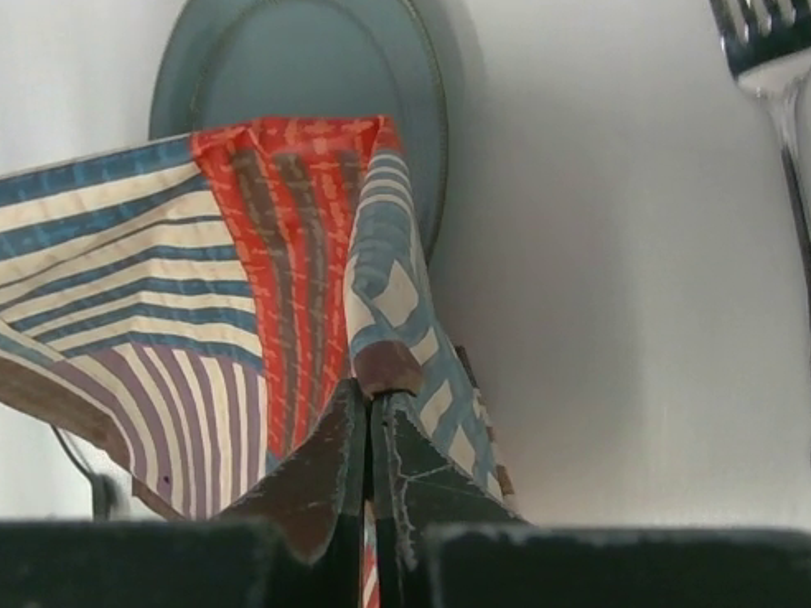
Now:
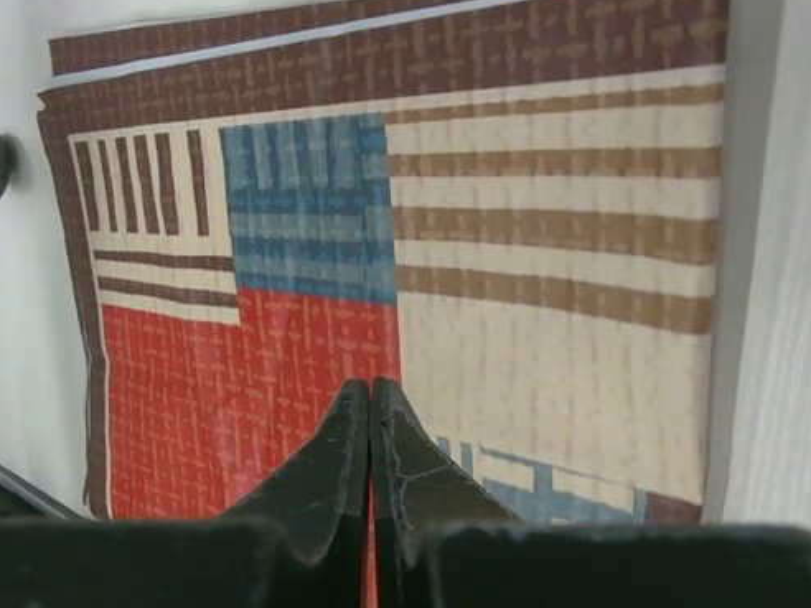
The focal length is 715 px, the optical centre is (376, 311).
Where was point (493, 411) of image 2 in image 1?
out of view
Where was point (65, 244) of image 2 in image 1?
hidden
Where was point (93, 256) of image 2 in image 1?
hidden
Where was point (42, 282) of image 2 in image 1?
hidden
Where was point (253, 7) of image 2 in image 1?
hidden
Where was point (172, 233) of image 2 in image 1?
hidden
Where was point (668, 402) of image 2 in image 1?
out of view
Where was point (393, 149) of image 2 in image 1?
hidden
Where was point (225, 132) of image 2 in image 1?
hidden
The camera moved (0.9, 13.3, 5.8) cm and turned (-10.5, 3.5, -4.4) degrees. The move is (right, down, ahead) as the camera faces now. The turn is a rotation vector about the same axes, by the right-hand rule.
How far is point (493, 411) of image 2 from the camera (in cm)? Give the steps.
In image 1: out of view, so can't triangulate
Depth ~ 28.7 cm
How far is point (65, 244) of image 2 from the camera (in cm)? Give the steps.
In image 1: hidden, so can't triangulate
Depth ~ 47.5 cm
